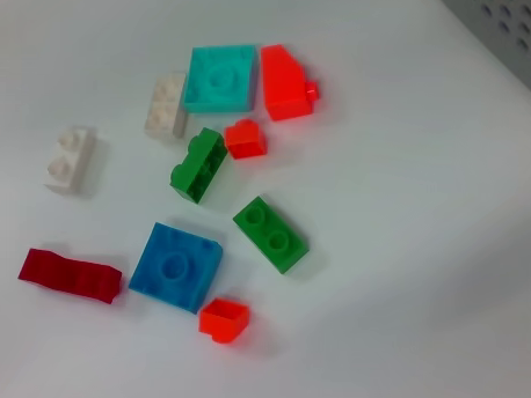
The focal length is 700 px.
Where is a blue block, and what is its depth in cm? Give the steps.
Pixel: (176, 266)
Opposite edges: (143, 253), (214, 281)
Size in pixels = √((214 - 143)² + (281 - 253)²) = 76 px
Actual size ≈ 3.4 cm
Distance = focal length × actual size / size in pixels = 700 × 3.4 / 76 = 31.3 cm
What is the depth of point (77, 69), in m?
0.374
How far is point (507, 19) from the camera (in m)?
0.261
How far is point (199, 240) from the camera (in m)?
0.302
